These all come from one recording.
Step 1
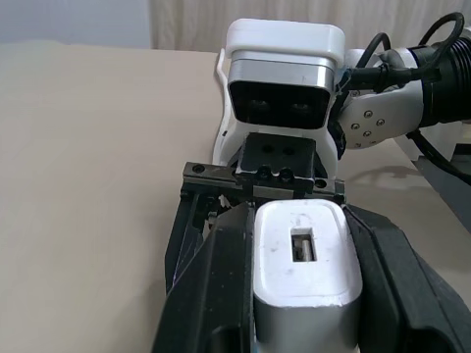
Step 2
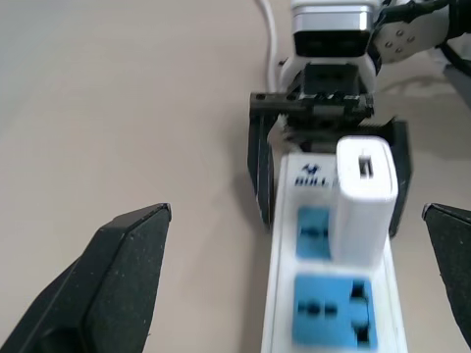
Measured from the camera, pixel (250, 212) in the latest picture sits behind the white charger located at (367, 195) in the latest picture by 10.2 centimeters.
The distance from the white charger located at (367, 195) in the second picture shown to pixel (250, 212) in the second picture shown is 11.1 centimeters.
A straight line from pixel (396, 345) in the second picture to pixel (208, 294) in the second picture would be 9.9 centimeters long.
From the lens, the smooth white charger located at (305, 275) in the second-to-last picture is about 7.6 centimeters away.
